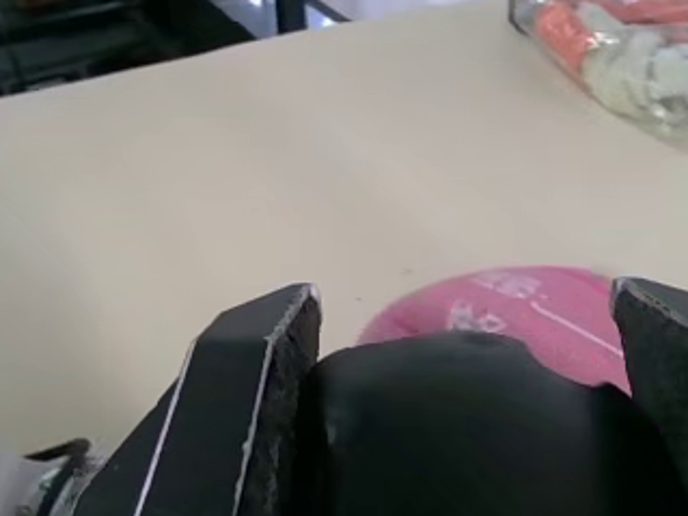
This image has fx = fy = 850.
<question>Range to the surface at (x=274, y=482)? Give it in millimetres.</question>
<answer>I'd estimate 71 millimetres.</answer>
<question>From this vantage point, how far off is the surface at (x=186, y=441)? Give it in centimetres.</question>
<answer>I'd estimate 6.6 centimetres.</answer>
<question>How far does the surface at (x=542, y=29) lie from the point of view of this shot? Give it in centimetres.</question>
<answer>80.2 centimetres from the camera.</answer>
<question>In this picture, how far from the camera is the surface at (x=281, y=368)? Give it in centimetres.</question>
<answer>It's 7.9 centimetres away.</answer>
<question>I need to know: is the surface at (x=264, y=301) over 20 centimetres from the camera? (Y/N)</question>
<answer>N</answer>
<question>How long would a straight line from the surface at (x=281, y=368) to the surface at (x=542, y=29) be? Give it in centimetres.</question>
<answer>Looks like 78.5 centimetres.</answer>
